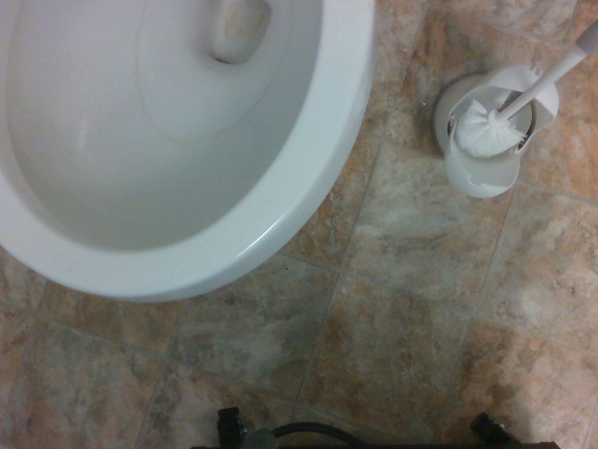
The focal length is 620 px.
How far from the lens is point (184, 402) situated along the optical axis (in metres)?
0.881

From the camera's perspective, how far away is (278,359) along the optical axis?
0.870 metres

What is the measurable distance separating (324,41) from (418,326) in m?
0.466

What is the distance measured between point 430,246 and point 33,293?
1.837 ft

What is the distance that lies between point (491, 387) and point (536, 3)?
20.42 inches

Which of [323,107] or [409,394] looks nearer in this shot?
[323,107]

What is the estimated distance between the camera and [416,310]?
858 mm

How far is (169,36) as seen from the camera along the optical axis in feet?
2.393

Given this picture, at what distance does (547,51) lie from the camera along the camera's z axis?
0.834m

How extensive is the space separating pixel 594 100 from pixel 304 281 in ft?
1.495

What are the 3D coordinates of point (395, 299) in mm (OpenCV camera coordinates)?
(132, 103, 860)

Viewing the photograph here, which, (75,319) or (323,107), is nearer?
(323,107)

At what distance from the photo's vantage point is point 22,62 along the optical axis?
58.7 centimetres

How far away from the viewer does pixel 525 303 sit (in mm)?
848

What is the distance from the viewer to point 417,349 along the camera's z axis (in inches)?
33.83

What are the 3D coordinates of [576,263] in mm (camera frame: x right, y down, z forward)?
(371, 52, 841)
